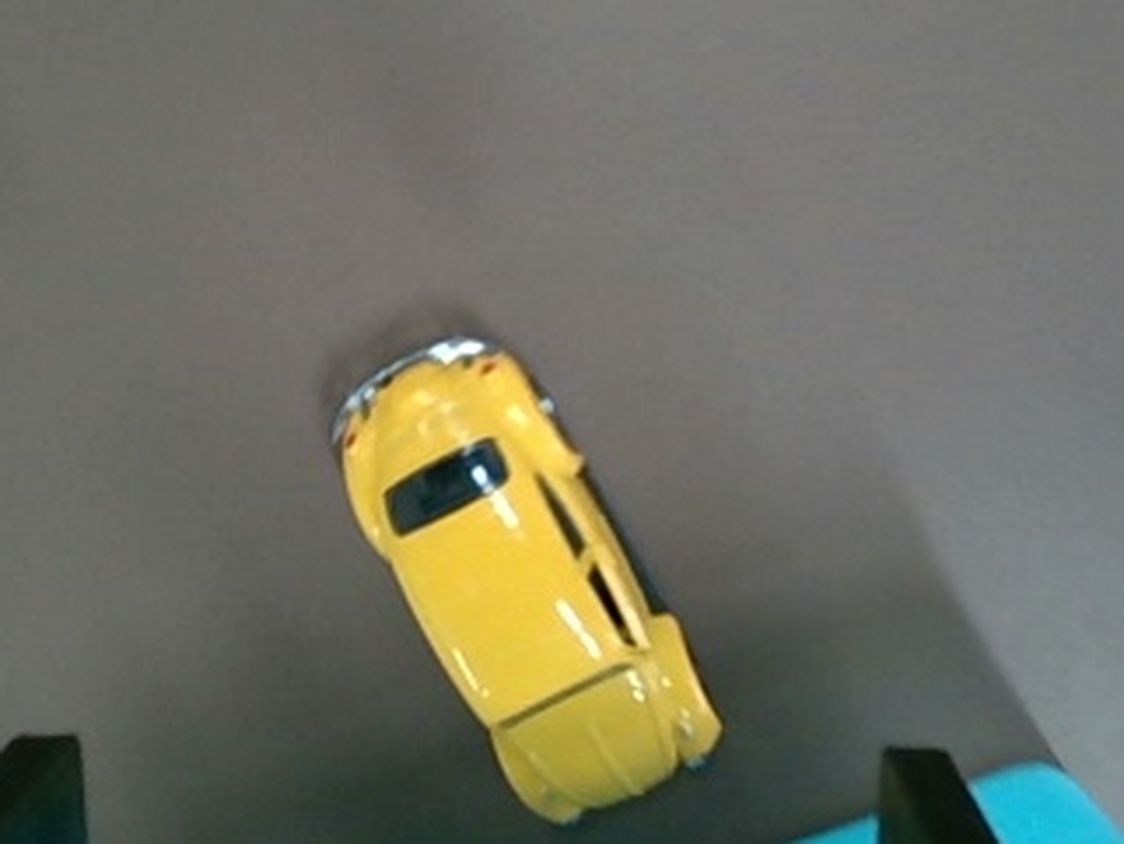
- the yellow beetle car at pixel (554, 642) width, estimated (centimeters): 4.4
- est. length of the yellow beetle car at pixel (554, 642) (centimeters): 10.7
